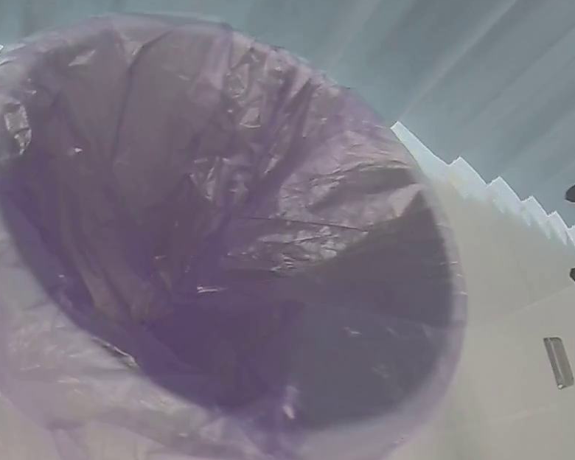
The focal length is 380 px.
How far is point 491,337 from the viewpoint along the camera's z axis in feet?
2.14

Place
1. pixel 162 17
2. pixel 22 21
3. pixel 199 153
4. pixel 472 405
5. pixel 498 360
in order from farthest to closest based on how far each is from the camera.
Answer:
1. pixel 498 360
2. pixel 472 405
3. pixel 22 21
4. pixel 199 153
5. pixel 162 17

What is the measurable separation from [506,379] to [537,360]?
16.2 cm

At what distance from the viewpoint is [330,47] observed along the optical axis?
1.811 feet

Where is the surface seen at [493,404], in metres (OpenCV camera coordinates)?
(0.346, 0.255, 0.554)

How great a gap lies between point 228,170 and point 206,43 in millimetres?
75

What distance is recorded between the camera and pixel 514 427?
0.55 metres

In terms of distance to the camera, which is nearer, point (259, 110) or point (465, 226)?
point (259, 110)

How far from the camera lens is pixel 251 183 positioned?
238mm

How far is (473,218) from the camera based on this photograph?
879mm

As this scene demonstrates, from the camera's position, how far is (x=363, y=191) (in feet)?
0.69

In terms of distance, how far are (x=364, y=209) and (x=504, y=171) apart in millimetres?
905

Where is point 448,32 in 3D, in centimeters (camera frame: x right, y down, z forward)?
(26.3, -32.3, 60.3)

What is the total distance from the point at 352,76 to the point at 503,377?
0.58 metres

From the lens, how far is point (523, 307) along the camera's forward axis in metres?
0.79

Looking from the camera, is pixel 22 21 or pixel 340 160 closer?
pixel 340 160

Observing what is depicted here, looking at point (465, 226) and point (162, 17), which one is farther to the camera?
point (465, 226)

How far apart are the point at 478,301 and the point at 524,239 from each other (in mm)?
432

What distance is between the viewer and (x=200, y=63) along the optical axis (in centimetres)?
21.3

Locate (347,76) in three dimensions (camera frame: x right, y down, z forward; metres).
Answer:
(0.114, -0.280, 0.713)

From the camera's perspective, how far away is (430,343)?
153 millimetres

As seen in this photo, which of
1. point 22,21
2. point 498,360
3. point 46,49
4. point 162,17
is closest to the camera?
point 46,49

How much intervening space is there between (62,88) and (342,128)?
5.62 inches
